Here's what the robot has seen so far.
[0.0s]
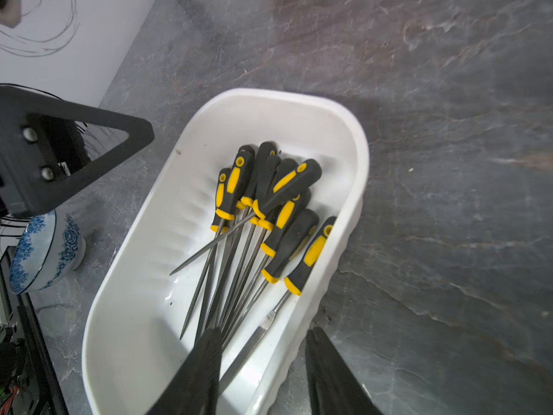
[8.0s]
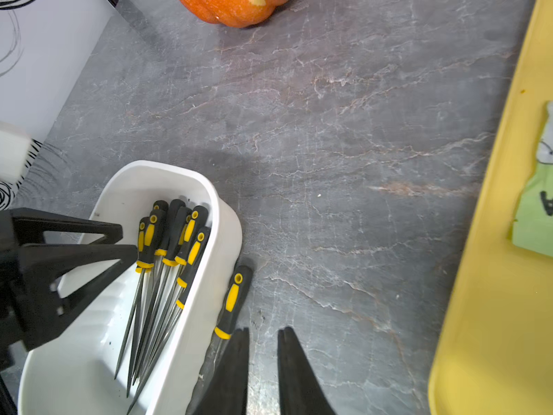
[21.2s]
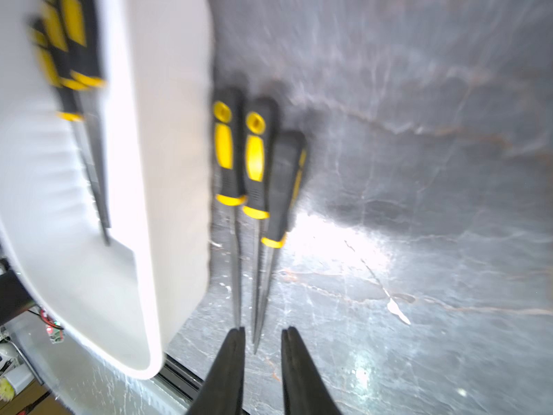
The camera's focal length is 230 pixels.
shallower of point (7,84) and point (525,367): point (525,367)
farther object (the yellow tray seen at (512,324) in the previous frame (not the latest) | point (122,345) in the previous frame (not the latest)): point (122,345) in the previous frame (not the latest)
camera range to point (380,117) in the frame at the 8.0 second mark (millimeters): 224
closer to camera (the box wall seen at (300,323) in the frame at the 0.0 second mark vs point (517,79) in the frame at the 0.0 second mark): box wall seen at (300,323) in the frame at the 0.0 second mark
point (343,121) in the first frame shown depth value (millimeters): 136
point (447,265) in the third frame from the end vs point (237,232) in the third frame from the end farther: point (237,232) in the third frame from the end
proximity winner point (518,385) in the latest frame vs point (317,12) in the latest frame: point (317,12) in the latest frame
